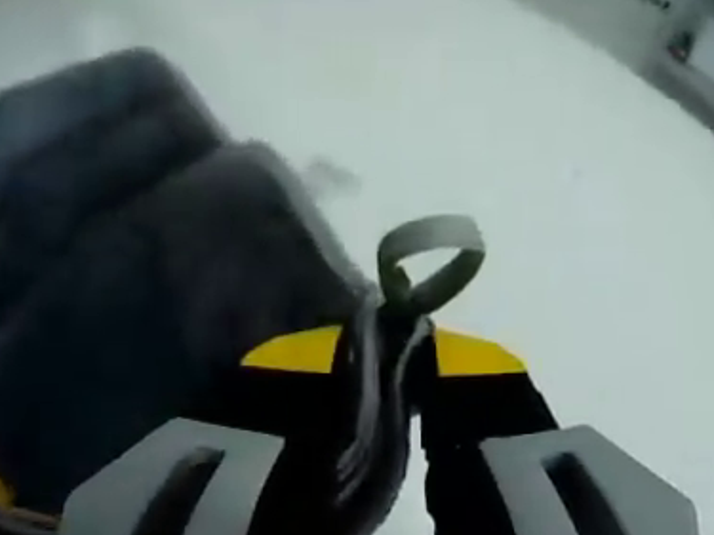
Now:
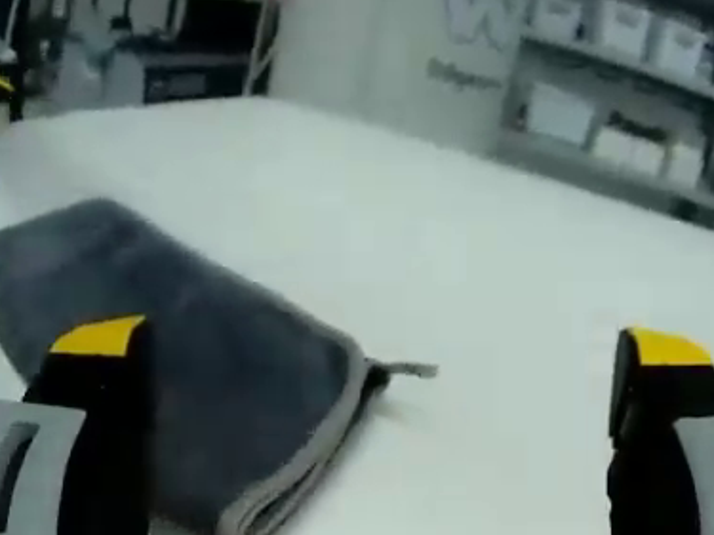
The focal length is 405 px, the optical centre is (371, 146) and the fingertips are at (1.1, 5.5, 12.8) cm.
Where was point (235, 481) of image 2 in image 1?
out of view
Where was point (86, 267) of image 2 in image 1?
[65, 152]
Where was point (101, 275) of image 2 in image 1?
[81, 164]
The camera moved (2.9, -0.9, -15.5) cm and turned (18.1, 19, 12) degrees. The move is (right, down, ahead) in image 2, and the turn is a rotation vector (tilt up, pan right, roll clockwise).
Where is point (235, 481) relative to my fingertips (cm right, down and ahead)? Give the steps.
Same point in image 1: out of view, so can't triangulate
Depth by eye ~ 12.4 cm
Right of the camera ~ -6.0 cm
Down from the camera ~ 14.7 cm
Offset = (right, down, depth) - fingertips = (-6.0, 14.7, 12.4) - (1.1, 5.5, 12.8) = (-7.1, 9.2, -0.4) cm
Is that point where the fingertips would close? no
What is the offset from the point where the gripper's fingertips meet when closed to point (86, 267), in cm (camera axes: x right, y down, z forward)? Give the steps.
Same point in image 1: (65, 152)
Lens distortion: significant, but it mostly cancels in the depth
With the camera's turn undone = (65, 152) rotated by (-18.1, -19, -12) degrees = (-260, 444)
Disparity in x = -260 - 86 = -346 px
Pixels from centre = -260 - 371 = -631 px
Depth = (focal length * move right - pixels from centre * move ahead) / disparity = (405 * 2.9 - (-631) * (-15.5)) / (-346) = (1174.5 - 9780.5) / (-346) = -8606 / (-346) = 24.9 cm
Right of the camera ~ -22.3 cm
Down from the camera ~ 9.5 cm
Offset = (right, down, depth) - fingertips = (-22.3, 9.5, 24.9) - (1.1, 5.5, 12.8) = (-23.4, 4.0, 12.1) cm
Is that point where the fingertips would close? no
